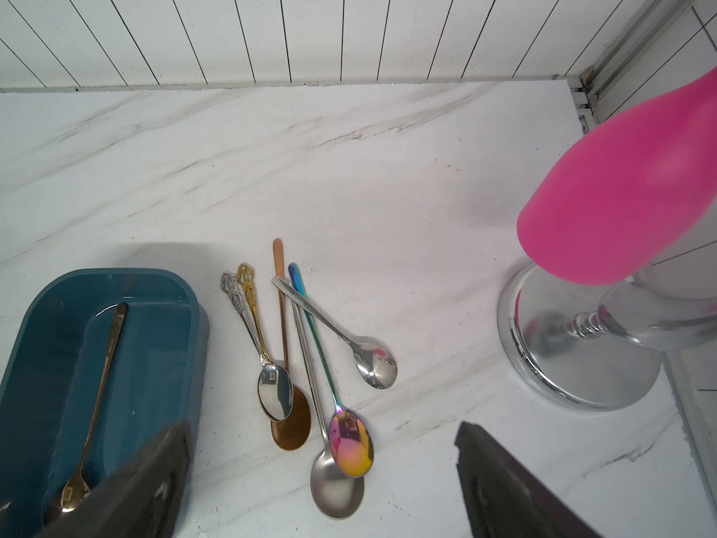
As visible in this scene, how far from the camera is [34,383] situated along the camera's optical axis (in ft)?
0.805

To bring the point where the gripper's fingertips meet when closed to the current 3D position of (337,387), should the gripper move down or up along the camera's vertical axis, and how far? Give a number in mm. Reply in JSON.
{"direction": "down", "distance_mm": 64}

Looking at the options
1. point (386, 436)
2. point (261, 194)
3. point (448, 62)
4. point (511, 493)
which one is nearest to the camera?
point (511, 493)

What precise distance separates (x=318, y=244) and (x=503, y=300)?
215mm

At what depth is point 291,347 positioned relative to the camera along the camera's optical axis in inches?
12.61

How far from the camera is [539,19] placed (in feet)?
1.382

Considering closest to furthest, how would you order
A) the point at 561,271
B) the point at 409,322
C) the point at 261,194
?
the point at 561,271
the point at 409,322
the point at 261,194

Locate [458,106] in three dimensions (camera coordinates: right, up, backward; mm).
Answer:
(139, 216, -451)

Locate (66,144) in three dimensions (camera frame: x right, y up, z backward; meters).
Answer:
(-0.415, 0.166, -0.379)

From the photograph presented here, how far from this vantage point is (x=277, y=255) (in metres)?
0.352

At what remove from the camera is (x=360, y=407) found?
0.309 metres

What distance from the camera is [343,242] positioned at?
1.202ft

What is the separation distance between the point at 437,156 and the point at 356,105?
0.445 feet

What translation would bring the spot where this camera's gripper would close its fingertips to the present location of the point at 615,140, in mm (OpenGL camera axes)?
(155, 118, -94)

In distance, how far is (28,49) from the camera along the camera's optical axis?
0.378m

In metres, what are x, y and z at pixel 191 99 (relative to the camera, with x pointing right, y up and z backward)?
(-0.251, 0.235, -0.421)

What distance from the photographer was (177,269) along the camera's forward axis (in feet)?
1.102

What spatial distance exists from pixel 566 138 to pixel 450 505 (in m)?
0.446

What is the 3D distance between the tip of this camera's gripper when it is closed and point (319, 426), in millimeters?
228

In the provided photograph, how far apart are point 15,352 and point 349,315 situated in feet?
1.025

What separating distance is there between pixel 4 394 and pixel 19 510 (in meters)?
0.098

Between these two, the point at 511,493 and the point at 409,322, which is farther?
the point at 409,322

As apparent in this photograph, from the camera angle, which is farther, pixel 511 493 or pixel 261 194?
pixel 261 194

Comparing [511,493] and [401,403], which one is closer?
[511,493]

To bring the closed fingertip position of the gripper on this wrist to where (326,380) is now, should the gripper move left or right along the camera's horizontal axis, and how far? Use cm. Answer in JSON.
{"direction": "left", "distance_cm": 2.4}

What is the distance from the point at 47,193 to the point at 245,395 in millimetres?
370

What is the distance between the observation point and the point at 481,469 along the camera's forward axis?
89 millimetres
